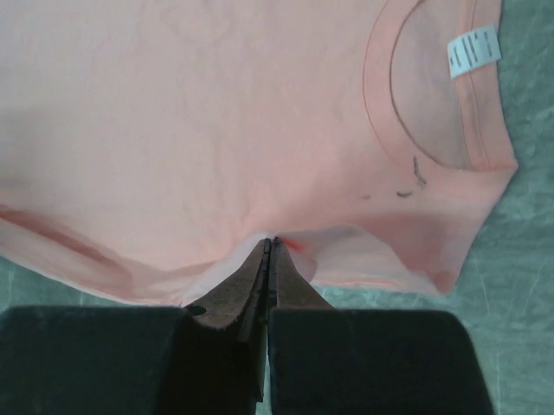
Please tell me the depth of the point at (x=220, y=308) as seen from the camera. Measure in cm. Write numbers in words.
Eight centimetres.

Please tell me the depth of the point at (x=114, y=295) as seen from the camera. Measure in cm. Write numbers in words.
Forty centimetres.

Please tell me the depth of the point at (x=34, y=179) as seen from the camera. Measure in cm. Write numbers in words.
Forty-three centimetres.

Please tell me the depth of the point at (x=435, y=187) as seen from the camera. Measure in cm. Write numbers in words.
Twenty-seven centimetres.

